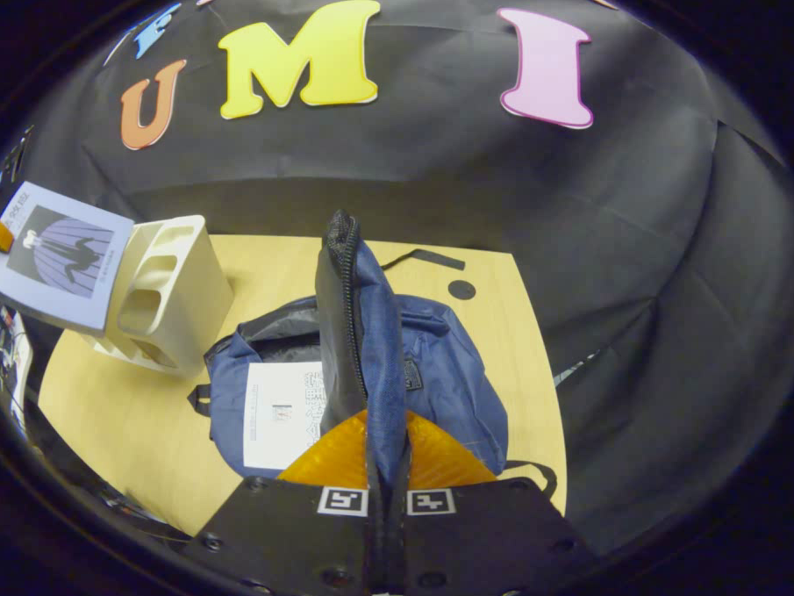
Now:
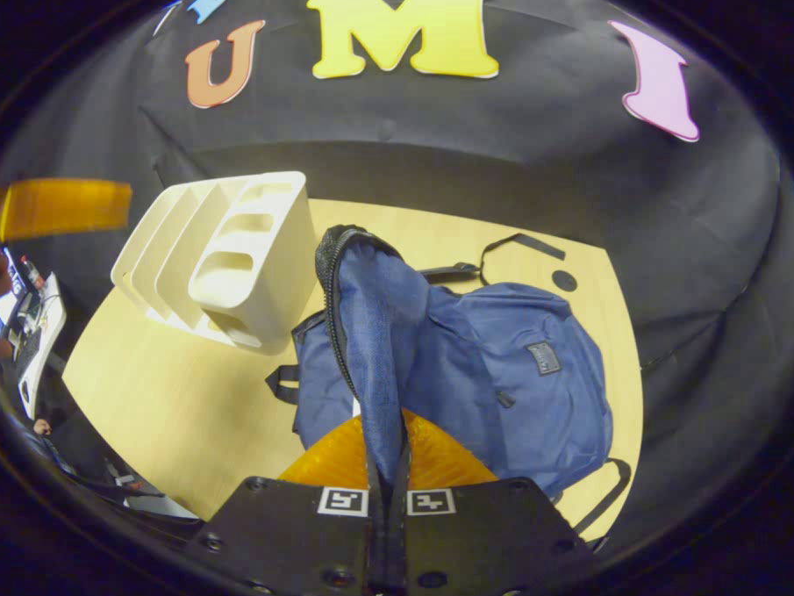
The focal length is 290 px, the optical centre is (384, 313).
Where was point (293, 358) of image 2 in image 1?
[207, 378]
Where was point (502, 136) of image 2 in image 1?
[385, 158]
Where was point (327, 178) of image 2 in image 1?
[235, 215]
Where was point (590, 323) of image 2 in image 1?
[486, 330]
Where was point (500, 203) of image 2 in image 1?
[393, 222]
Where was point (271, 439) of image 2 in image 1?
[195, 446]
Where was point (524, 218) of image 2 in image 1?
[419, 233]
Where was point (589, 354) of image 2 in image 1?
[469, 358]
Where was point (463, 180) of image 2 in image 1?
[355, 204]
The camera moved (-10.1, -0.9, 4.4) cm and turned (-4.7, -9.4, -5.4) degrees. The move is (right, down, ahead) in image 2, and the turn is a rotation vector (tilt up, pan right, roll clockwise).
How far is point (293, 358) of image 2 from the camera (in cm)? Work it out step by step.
In image 1: (207, 378)
Lens distortion: too large to triangulate
Depth: about 41.2 cm
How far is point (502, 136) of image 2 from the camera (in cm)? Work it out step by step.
In image 1: (385, 158)
Lens distortion: too large to triangulate
Depth: about 40.2 cm
